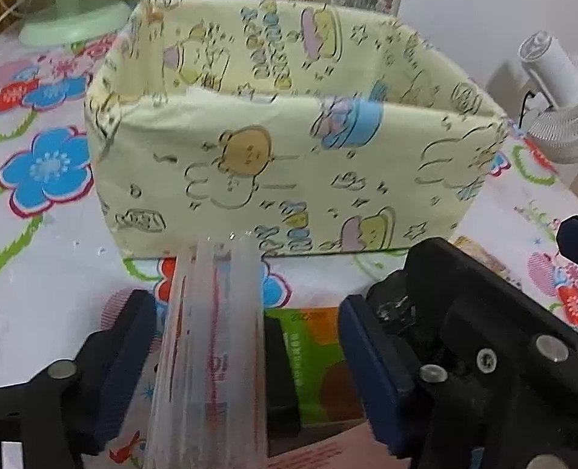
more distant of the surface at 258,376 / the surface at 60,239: surface at 60,239
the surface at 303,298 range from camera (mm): 194
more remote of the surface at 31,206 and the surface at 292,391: surface at 31,206
